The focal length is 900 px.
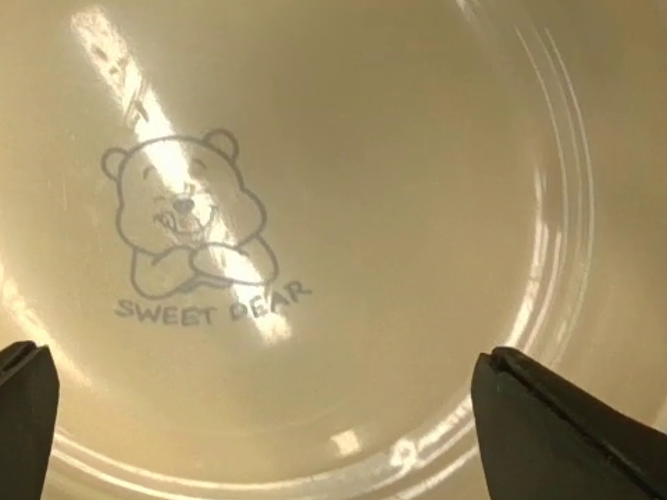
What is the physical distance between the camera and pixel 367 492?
0.703 ft

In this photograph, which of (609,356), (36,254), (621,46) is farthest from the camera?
(36,254)

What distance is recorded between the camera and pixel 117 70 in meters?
0.188

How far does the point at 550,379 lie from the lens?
0.122 meters

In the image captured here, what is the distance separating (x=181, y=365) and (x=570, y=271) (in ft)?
0.298

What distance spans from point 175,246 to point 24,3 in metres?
0.061

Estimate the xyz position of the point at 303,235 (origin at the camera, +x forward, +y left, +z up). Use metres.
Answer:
(0.196, 0.007, 0.003)

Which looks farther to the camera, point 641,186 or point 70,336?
point 70,336

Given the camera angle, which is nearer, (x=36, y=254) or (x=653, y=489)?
(x=653, y=489)

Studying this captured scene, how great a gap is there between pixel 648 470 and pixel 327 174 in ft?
0.365

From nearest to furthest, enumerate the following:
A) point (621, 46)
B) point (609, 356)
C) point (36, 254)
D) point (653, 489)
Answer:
point (653, 489) → point (621, 46) → point (609, 356) → point (36, 254)

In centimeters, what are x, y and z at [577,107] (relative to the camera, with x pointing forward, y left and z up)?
(17.2, -4.5, 2.7)

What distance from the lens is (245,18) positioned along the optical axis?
18.1 cm

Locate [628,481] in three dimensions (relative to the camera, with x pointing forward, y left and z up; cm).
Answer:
(8.9, -2.8, -2.2)

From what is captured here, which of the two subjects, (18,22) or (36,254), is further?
(36,254)

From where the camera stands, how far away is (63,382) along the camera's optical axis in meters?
0.215

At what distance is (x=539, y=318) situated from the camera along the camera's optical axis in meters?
0.192

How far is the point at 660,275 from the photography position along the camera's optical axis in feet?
0.561

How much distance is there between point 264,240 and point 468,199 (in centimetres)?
4.5

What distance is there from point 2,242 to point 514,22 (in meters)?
0.124

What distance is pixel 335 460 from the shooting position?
214mm

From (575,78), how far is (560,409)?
0.079 meters

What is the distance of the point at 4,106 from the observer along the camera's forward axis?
7.63 inches
